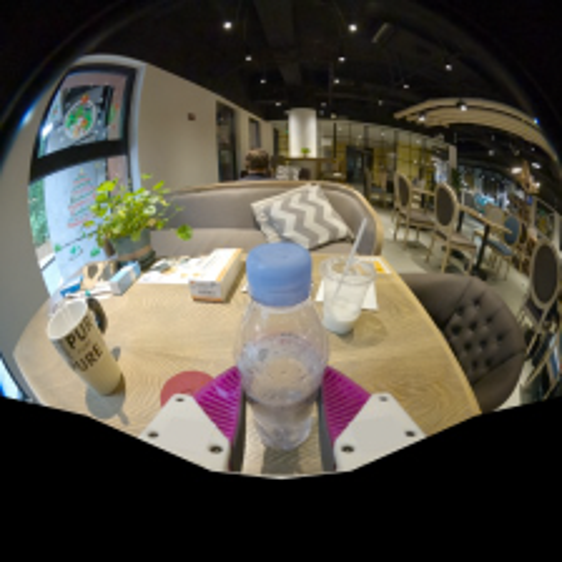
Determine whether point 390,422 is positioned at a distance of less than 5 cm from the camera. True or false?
false

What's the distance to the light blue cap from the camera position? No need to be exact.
9 cm

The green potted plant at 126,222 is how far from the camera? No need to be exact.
48 cm

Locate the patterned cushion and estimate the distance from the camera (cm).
302,217, 122 cm

